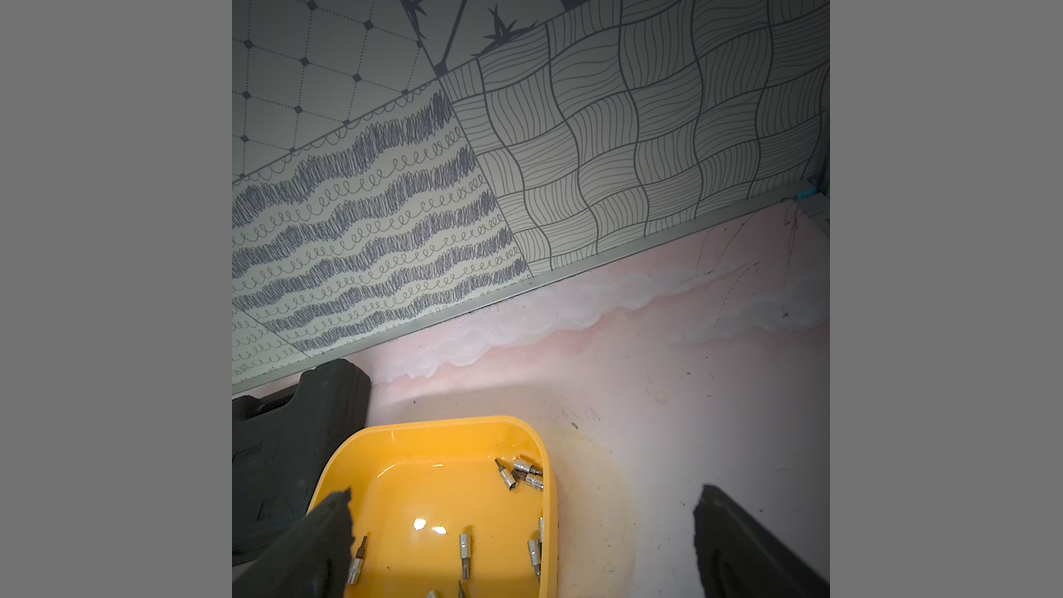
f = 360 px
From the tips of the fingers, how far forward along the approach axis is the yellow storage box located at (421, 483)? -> 205 mm.
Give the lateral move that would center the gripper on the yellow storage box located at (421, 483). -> Left 108 mm.
